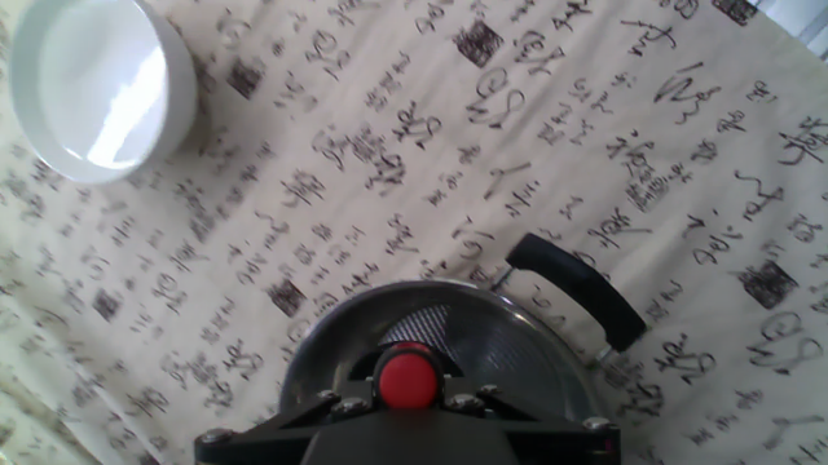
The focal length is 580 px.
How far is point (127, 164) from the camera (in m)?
0.551
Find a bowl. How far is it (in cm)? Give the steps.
Location: (101, 76)
Endpoints: (12, 91), (196, 91)
Span in pixels = 196 - 12 = 184 px
Actual span ≈ 18.6 cm
Distance from the camera = focal length * actual span / span in pixels = 580 * 18.6 / 184 = 58.6 cm
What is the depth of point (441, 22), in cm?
51.5
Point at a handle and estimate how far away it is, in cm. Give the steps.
Location: (536, 256)
Endpoints: (520, 241), (638, 336)
Span in pixels = sqrt((638 - 520)^2 + (336 - 241)^2) = 151 px
Actual span ≈ 10.2 cm
Distance from the camera = focal length * actual span / span in pixels = 580 * 10.2 / 151 = 39.2 cm
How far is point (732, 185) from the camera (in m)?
0.467
